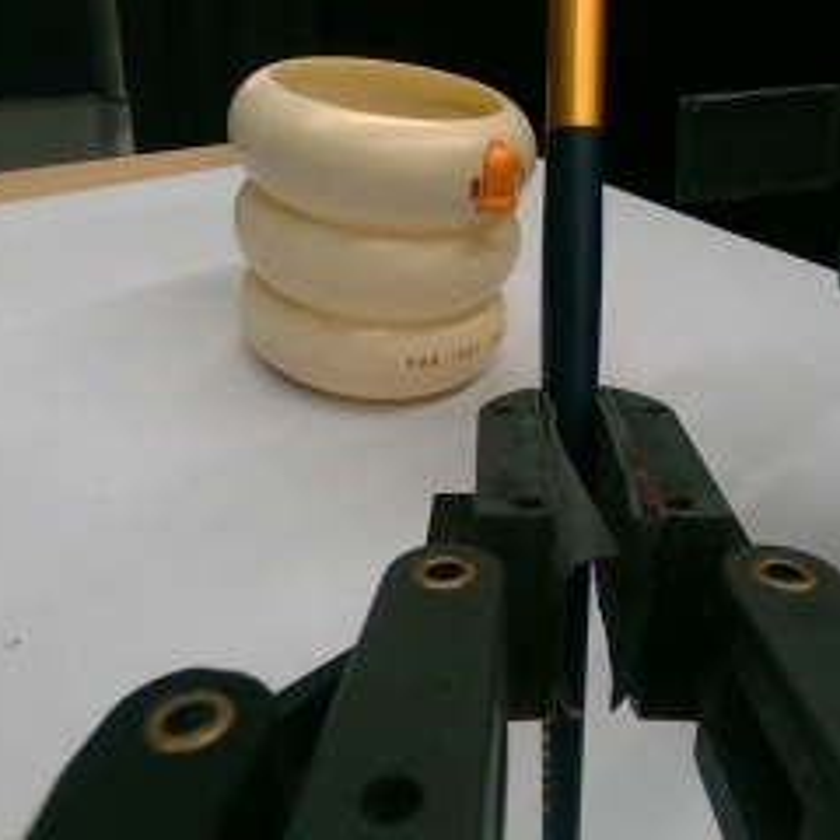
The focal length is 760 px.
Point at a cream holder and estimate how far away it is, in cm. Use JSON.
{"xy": [386, 148], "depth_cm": 22.2}
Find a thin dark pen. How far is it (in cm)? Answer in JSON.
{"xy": [561, 316], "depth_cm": 9.0}
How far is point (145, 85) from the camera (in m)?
1.613
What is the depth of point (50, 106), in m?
1.540
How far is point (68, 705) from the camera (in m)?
0.166
